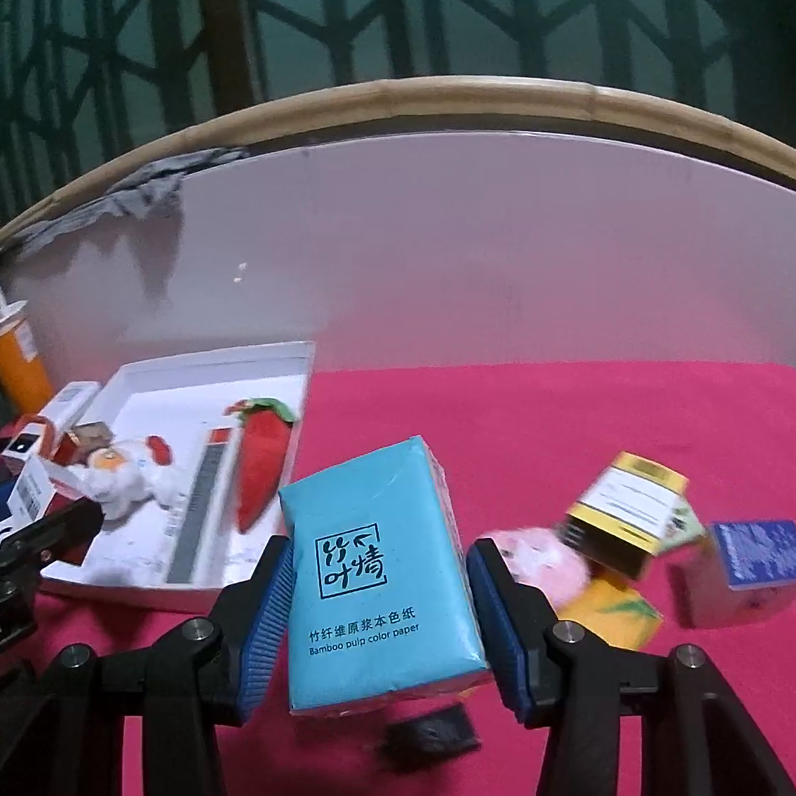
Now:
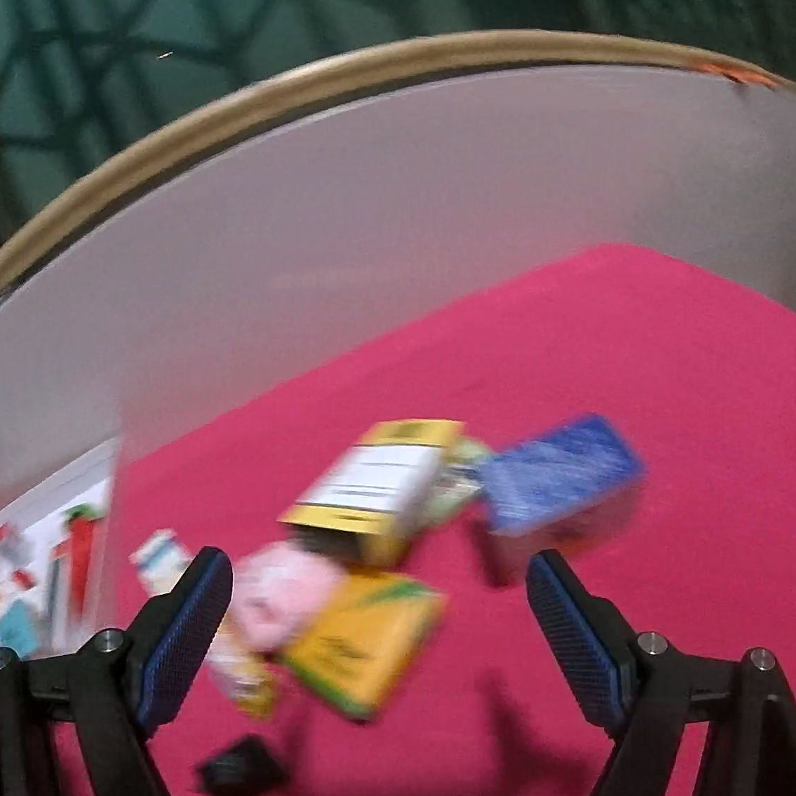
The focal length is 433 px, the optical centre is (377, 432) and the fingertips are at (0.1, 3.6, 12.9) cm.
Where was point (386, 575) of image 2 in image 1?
[628, 589]
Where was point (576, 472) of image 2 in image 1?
[774, 558]
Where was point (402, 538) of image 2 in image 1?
[654, 562]
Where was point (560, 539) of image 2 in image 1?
[747, 605]
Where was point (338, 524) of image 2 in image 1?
[624, 536]
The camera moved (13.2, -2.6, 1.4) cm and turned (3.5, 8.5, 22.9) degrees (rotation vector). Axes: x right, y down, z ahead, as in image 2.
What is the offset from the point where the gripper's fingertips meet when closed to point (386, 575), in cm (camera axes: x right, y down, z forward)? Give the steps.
Same point in image 1: (628, 589)
Lens distortion: too large to triangulate
Depth by eye ≈ 20.7 cm
Right of the camera ≈ 0.5 cm
Down from the camera ≈ 7.1 cm
From the fingertips = (right, down, depth) - fingertips = (0.5, 7.1, 20.7) - (0.1, 3.6, 12.9) = (0.4, 3.5, 7.8) cm
Would the fingertips close on that exact spot? no
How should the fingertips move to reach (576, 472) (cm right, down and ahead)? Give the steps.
Same point in image 1: (774, 558)
Lens distortion: too large to triangulate
Depth by eye ≈ 18.5 cm
Right of the camera ≈ 9.2 cm
Down from the camera ≈ 1.9 cm
From the fingertips = (right, down, depth) - fingertips = (9.2, 1.9, 18.5) - (0.1, 3.6, 12.9) = (9.1, -1.7, 5.6) cm
Would the fingertips close on that exact spot? no
